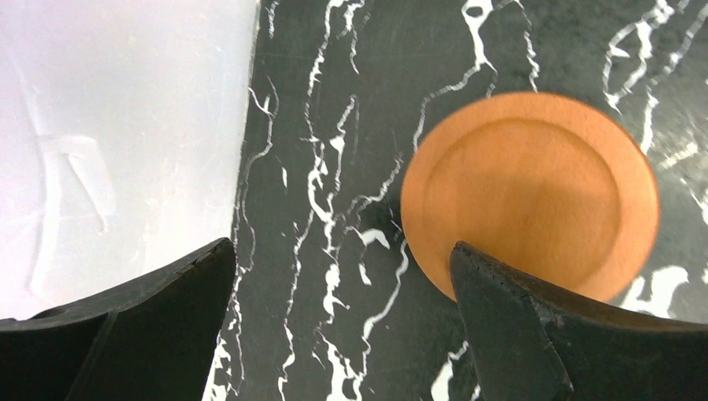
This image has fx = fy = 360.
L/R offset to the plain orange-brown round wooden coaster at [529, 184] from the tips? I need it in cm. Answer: 7.0 right
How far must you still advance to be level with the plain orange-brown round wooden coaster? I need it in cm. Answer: 1.0
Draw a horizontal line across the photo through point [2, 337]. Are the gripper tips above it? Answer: yes
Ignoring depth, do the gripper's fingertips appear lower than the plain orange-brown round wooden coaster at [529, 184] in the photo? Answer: yes
